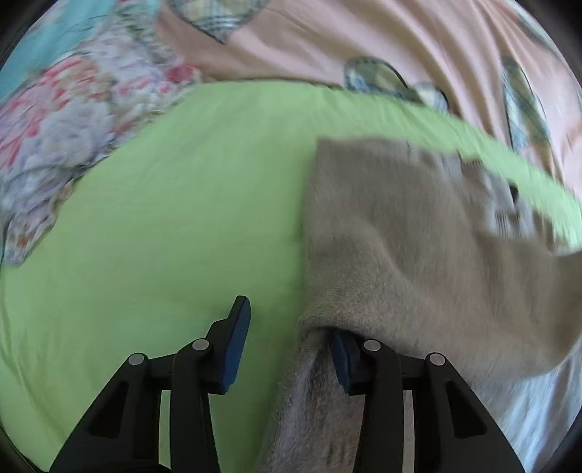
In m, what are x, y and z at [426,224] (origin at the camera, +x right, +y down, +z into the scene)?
(0.103, -0.016, 0.143)

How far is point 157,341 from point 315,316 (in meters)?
0.103

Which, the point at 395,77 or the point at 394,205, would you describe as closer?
the point at 394,205

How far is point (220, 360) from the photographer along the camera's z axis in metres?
0.070

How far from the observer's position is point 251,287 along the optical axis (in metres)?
0.143

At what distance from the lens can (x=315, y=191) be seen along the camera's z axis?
0.539ft

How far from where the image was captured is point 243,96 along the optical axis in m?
0.277

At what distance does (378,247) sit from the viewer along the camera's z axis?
12.5cm

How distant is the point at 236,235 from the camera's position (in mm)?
163

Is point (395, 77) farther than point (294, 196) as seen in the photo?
Yes

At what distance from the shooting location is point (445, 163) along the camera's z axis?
0.196m

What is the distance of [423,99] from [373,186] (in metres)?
0.283

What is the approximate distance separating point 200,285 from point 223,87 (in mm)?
337

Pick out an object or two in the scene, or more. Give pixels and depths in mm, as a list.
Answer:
- beige knit sweater [418, 255]: 132 mm
- green sheet [164, 218]: 173 mm

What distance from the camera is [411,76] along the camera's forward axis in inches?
9.72

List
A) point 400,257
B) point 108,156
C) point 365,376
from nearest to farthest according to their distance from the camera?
point 365,376
point 400,257
point 108,156

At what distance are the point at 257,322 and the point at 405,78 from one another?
1.315 ft

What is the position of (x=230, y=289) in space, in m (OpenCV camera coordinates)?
(-0.037, 0.028, 0.141)
